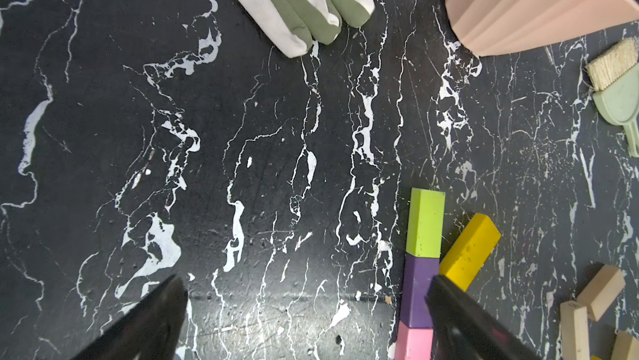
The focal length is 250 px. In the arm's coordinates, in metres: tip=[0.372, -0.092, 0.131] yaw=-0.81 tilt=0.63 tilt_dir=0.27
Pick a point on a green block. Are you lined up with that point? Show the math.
Green block: at (423, 225)
Spot straight below the gripper: (264, 223)
Error right in the picture: about 0.149 m
Error up in the picture: about -0.008 m
Picture right, in the arm's axes = (cos(yaw), sin(yaw)) = (cos(-0.81), sin(-0.81)) = (0.689, -0.724)
Picture up, in the arm's axes = (-sin(yaw), cos(yaw)) = (0.724, 0.689)
Move = error right * picture right + error up * picture up = 0.149 * (0.689, -0.724) + (-0.008) * (0.724, 0.689) = (0.097, -0.113) m
Target = tip + move = (0.372, -0.092) + (0.097, -0.113) = (0.469, -0.205) m
Length of the move = sqrt(0.097^2 + (-0.113)^2) = 0.149 m
Lined up (within 0.02 m)? 0.149 >= 0.02, so no
